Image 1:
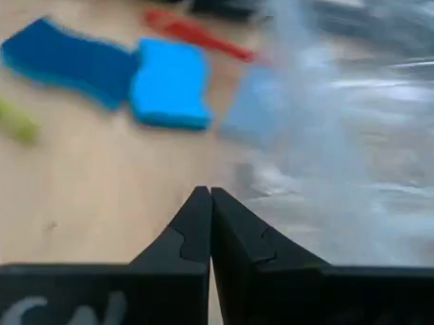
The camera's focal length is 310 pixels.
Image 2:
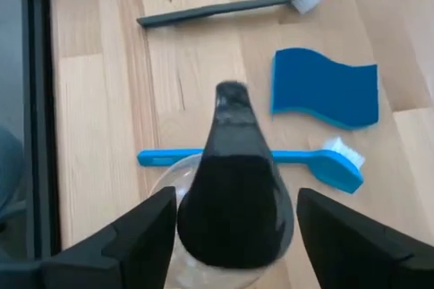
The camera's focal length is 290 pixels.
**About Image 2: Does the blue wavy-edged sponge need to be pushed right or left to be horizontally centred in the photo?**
Left.

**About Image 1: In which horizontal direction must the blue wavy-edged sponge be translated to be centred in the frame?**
Right.

